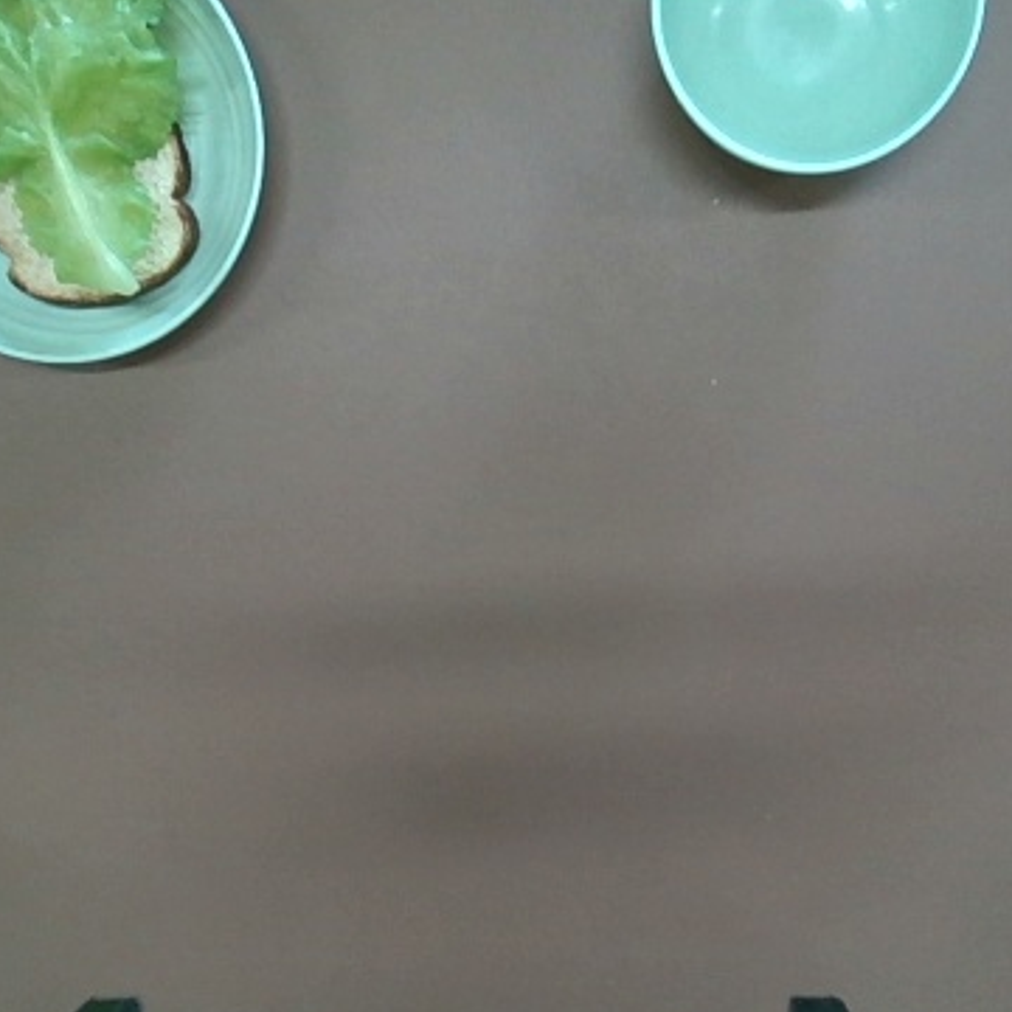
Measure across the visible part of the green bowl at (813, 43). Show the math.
Actual size ≈ 13.4 cm
Opposite edges: (656, 49), (974, 49)
Size in pixels = 974 - 656 = 318 px
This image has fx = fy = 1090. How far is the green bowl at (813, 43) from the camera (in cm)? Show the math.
Distance = focal length · actual size / size in pixels = 1090 · 13.4 / 318 = 45.9 cm
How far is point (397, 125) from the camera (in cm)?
50.5
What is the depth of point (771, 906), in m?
0.573
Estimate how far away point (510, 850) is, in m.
0.573
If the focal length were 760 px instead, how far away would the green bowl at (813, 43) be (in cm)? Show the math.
Distance = focal length · actual size / size in pixels = 760 · 13.4 / 318 = 32.0 cm
